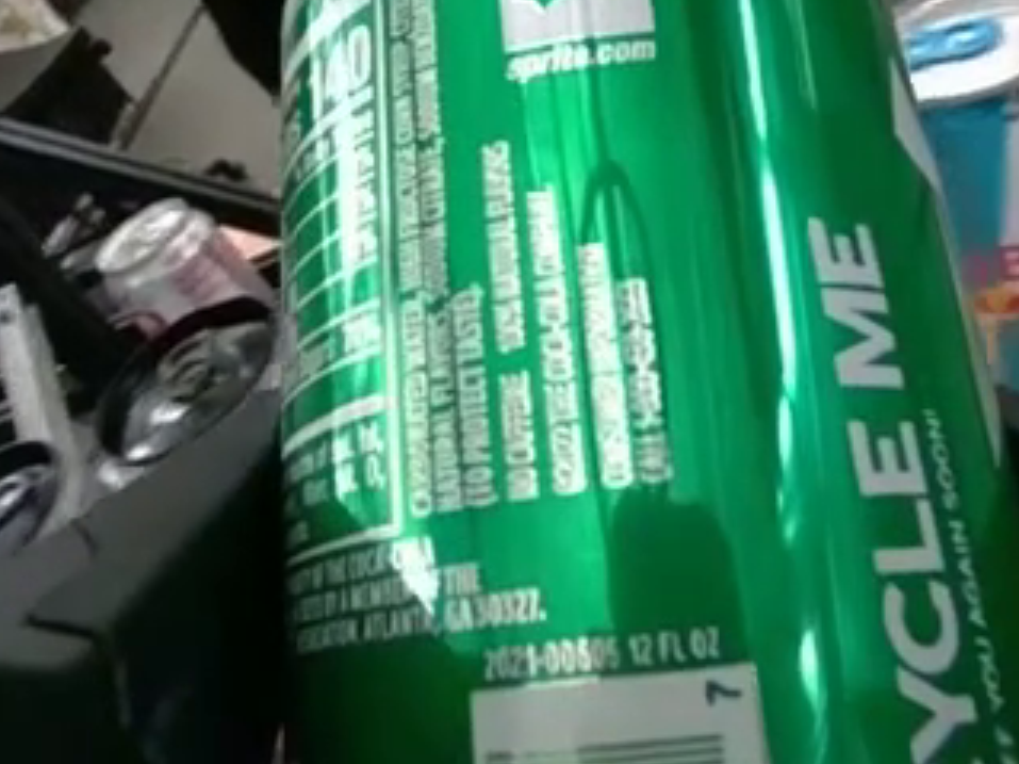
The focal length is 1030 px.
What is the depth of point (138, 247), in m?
0.542
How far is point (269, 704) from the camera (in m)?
0.091
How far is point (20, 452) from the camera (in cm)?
26.9
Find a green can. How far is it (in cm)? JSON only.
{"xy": [662, 573], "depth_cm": 6.7}
